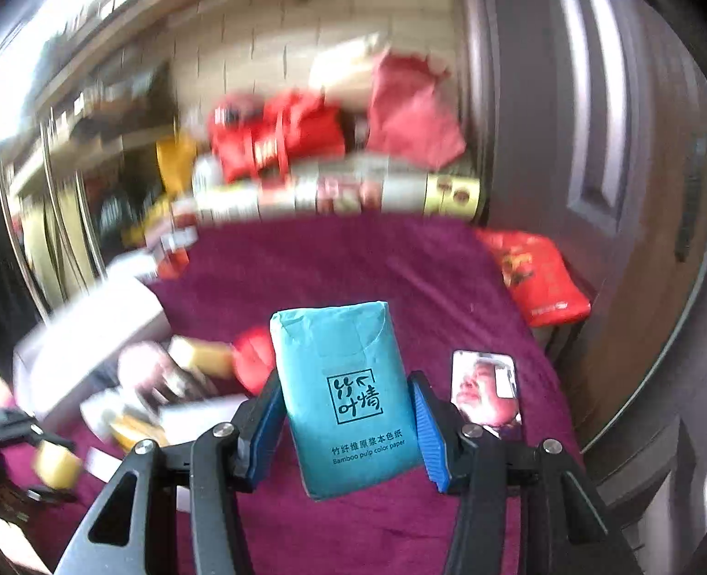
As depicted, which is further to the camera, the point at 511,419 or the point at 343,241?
the point at 343,241

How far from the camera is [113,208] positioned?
2.691 feet

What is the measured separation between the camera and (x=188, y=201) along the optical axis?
0.745m

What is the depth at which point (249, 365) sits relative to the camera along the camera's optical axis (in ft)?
0.819

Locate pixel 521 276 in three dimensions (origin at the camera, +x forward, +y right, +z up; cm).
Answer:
(59.0, 40.3, 3.1)

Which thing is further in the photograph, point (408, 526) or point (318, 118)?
point (318, 118)

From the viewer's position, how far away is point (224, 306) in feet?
1.301

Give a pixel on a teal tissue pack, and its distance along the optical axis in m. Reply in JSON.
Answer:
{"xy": [347, 405], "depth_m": 0.086}

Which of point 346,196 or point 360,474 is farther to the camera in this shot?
point 346,196

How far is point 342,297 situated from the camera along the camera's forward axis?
15.74 inches

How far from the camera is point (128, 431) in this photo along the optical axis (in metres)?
0.154

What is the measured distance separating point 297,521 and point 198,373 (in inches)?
6.55

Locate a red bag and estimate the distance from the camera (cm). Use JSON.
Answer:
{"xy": [540, 276], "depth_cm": 56.8}

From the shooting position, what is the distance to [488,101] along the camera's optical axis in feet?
1.988

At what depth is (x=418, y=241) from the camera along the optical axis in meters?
0.539

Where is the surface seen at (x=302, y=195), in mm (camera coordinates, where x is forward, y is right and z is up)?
(679, -126, 233)

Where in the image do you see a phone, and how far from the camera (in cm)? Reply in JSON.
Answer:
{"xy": [487, 391], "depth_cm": 24.0}

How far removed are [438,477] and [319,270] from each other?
421mm

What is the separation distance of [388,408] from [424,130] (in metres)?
0.714

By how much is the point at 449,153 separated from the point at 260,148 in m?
0.522
